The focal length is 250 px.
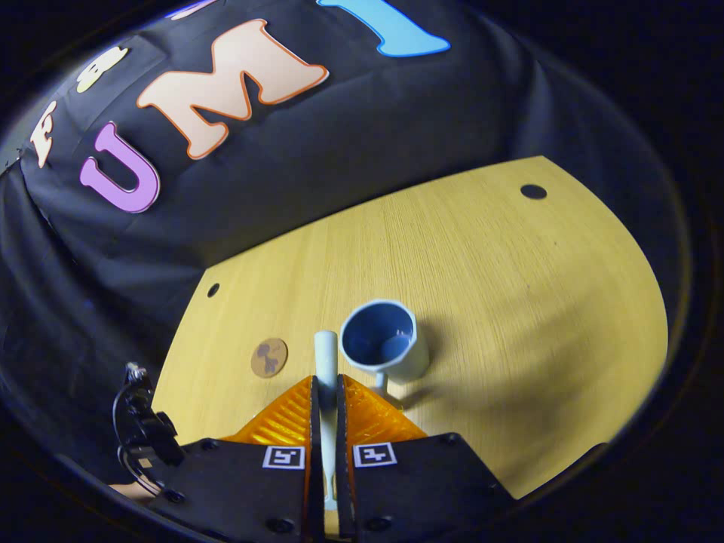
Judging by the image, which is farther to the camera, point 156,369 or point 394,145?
point 156,369

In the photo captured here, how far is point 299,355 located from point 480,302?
0.283 meters

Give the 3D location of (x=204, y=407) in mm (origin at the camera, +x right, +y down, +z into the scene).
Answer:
(-296, 307, 327)

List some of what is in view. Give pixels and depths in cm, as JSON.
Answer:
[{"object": "toothbrush", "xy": [325, 362], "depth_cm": 13.0}]

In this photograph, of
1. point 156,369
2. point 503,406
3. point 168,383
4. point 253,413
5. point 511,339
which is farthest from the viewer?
point 156,369

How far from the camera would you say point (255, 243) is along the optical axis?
0.647 metres

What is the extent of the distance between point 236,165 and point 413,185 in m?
0.416

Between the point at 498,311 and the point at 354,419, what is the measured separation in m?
0.257

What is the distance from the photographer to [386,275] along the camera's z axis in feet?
1.303

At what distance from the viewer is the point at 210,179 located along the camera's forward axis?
45.5 cm

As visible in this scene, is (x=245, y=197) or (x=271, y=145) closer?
(x=271, y=145)

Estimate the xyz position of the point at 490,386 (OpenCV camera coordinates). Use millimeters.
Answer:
(150, 141, 214)

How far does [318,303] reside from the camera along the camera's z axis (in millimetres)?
415

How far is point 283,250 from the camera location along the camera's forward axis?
0.591m

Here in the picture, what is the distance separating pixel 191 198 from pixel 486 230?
651 mm

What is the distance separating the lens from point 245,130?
1.259 ft

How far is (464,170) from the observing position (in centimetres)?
49.5

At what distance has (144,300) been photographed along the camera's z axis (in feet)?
1.875
